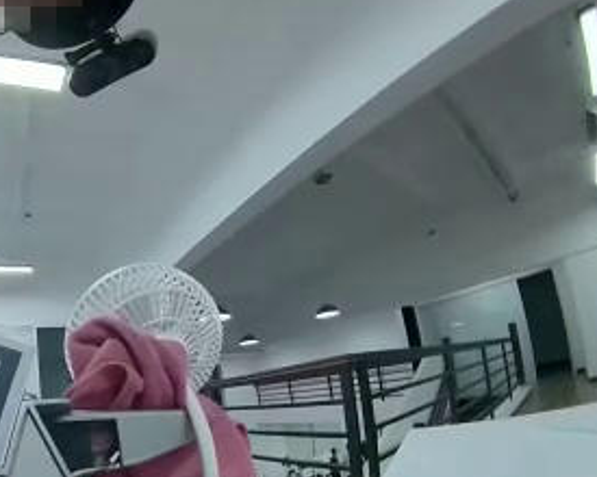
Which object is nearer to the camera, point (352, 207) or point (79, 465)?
point (79, 465)

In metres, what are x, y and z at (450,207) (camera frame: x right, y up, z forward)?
(2.505, 0.592, 5.799)

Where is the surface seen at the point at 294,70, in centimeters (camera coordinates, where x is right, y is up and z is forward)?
(2.0, 105.3, 214.7)

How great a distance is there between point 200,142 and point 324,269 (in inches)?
177.90

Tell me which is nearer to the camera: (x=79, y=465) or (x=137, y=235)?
(x=79, y=465)

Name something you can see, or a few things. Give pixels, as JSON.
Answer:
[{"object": "white strip", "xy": [209, 460]}]

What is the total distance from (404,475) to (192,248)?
255.1 cm

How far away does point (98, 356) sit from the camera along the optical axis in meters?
0.17

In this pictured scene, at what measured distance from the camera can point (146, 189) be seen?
350.7cm

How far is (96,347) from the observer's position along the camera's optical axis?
0.18 meters

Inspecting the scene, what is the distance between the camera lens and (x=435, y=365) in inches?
229.06

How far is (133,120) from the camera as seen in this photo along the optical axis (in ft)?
10.13

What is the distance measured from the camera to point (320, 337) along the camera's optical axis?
769.5cm

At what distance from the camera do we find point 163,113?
10.416ft

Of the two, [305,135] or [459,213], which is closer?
[305,135]

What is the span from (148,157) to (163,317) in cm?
366.9

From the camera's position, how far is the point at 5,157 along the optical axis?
2733mm

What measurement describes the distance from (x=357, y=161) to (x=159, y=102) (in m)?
2.37
